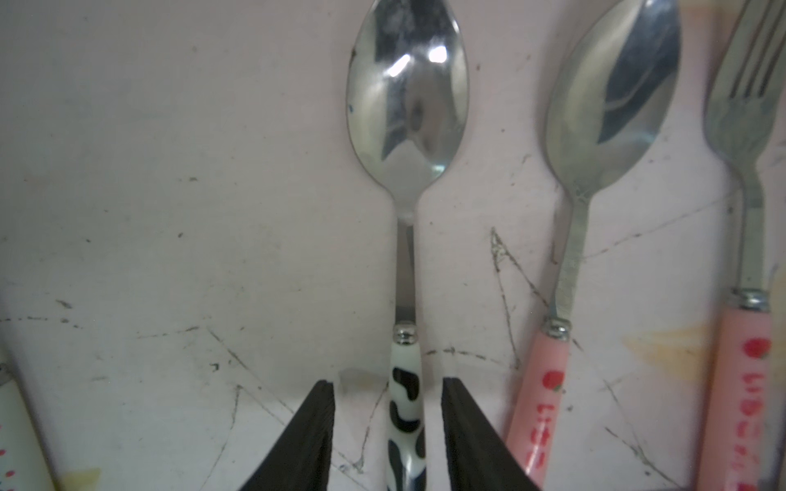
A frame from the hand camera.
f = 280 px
what's the in-plane offset to the cow-patterned spoon at <406, 115> from the tool tip's line
=> Go 0.5 cm right and 8.2 cm up.
What's the approach-axis offset to the cow-patterned spoon at <406, 115> from the fingertips?
=> I'd say 3.1 cm.
